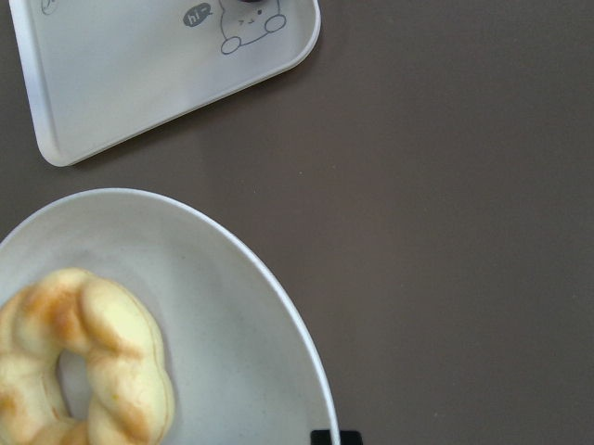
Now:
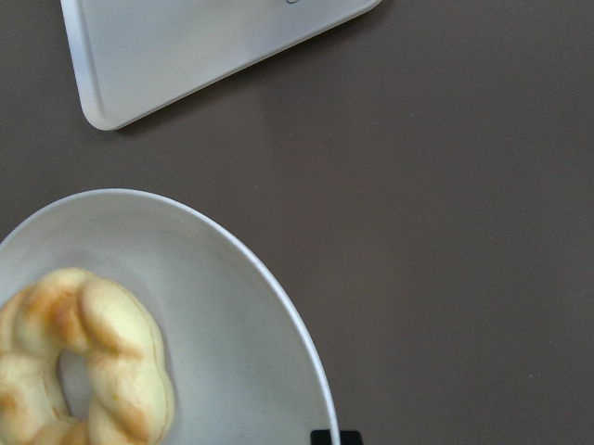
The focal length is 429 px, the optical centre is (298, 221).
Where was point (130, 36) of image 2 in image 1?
[82, 76]
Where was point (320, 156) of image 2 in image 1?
[254, 202]
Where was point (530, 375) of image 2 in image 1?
[436, 417]
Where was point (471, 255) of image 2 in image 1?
[386, 303]
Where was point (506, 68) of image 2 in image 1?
[418, 128]
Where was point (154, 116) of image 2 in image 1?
[105, 154]
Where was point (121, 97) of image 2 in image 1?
[74, 135]
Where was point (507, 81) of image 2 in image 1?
[419, 141]
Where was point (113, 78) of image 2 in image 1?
[68, 115]
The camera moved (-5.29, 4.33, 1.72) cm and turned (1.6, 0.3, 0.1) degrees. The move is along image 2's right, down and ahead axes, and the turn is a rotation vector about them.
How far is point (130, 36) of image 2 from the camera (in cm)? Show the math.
Same point in image 1: (82, 76)
Lens distortion: small
Without the rotation = (82, 76) rotated by (-1.6, -0.3, -0.1) degrees = (81, 89)
Parallax in y = 89 − 36 = 53 px
Pixels from centre = 89 − 221 = -132 px
Depth = (focal length × move down − pixels from centre × move ahead) ÷ parallax = (429 × 4.33 − (-132) × 1.72) ÷ 53 = (1857.57 − (-227.04)) ÷ 53 = 2084.61 ÷ 53 = 39.3 cm
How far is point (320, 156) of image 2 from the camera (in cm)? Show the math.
Same point in image 1: (254, 202)
Lens distortion: small
Without the rotation = (254, 202) rotated by (-1.6, -0.3, -0.1) degrees = (252, 214)
Parallax in x = 252 − 320 = -68 px
Pixels from centre = 252 − 298 = -46 px
Depth = (focal length × move right − pixels from centre × move ahead) ÷ parallax = (429 × (-5.29) − (-46) × 1.72) ÷ (-68) = (-2269.41 − (-79.12)) ÷ (-68) = -2190.29 ÷ (-68) = 32.2 cm
